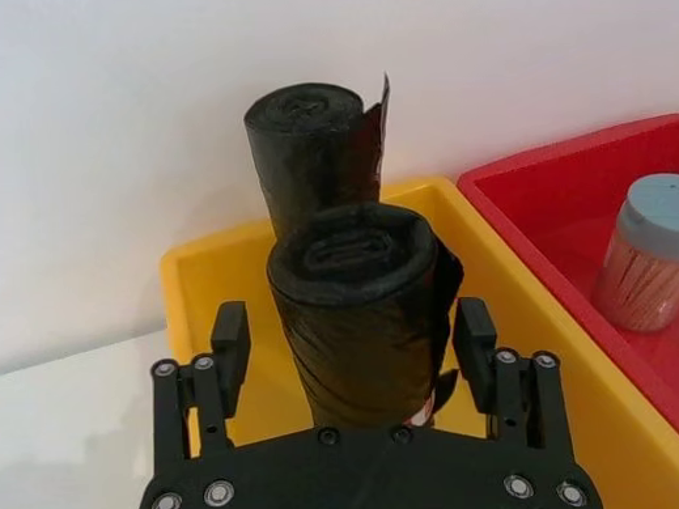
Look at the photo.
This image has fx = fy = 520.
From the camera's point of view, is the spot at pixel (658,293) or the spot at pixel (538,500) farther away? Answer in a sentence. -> Checking the spot at pixel (538,500) against the spot at pixel (658,293), the farther from the camera turns out to be the spot at pixel (658,293).
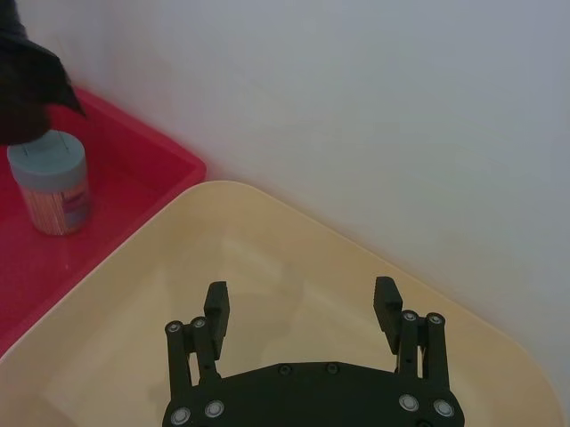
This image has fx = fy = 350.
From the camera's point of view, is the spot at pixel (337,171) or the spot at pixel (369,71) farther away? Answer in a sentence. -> Checking the spot at pixel (369,71) against the spot at pixel (337,171), the farther from the camera turns out to be the spot at pixel (337,171).
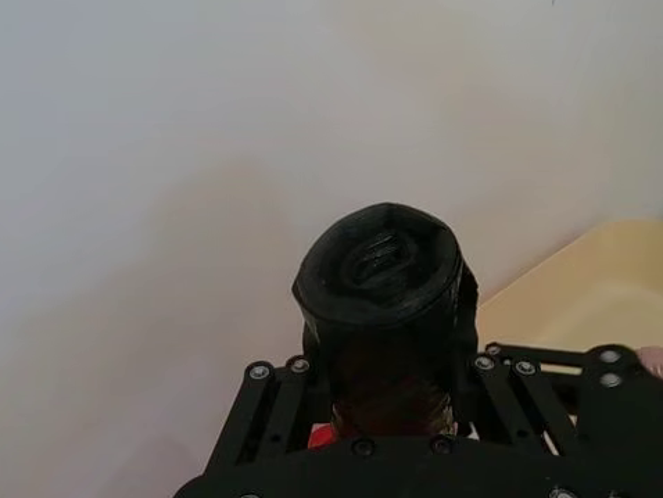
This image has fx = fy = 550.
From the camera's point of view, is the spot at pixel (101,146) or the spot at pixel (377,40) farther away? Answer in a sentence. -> Checking the spot at pixel (377,40) against the spot at pixel (101,146), the farther from the camera turns out to be the spot at pixel (377,40).
